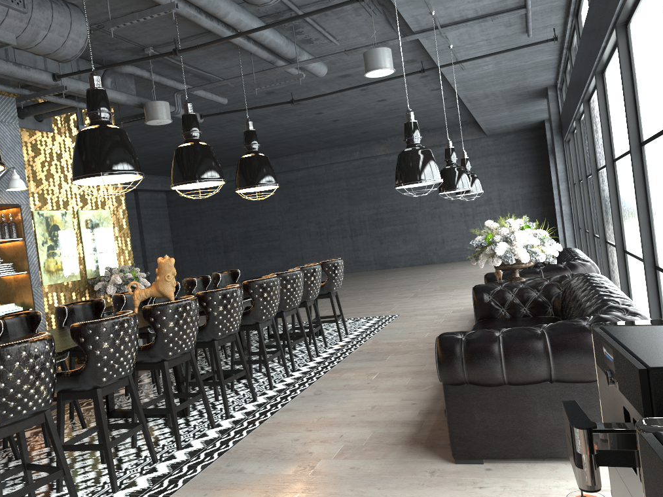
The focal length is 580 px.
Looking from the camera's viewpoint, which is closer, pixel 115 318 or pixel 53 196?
pixel 115 318

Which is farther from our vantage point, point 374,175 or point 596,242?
point 374,175

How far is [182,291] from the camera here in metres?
21.8

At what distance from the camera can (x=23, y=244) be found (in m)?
7.68

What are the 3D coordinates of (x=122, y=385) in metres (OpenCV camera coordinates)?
(-1.42, 0.93, 3.94)

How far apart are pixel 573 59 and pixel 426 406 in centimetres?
623

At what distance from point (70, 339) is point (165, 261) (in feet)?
5.12

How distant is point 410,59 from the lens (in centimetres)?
1031

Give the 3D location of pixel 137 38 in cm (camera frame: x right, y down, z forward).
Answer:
(-256, -278, 765)

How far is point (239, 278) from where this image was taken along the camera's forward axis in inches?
847

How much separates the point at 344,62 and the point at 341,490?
8080mm

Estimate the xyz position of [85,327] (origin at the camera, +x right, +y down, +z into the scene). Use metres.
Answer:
(-1.53, 0.50, 3.62)

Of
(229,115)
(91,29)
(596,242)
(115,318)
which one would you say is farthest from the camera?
(229,115)

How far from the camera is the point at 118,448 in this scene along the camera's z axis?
452cm

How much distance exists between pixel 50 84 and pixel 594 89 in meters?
6.10

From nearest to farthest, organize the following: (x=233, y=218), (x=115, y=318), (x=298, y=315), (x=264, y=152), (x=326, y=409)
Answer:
(x=115, y=318) < (x=326, y=409) < (x=298, y=315) < (x=264, y=152) < (x=233, y=218)

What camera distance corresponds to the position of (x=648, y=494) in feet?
1.85

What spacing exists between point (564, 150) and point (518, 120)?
4.30m

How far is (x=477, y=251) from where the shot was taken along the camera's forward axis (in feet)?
19.2

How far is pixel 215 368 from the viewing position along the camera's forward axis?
5.49m

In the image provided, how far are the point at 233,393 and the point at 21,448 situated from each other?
7.98 feet

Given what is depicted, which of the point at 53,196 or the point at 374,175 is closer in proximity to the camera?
the point at 53,196

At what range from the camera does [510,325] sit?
4885 millimetres
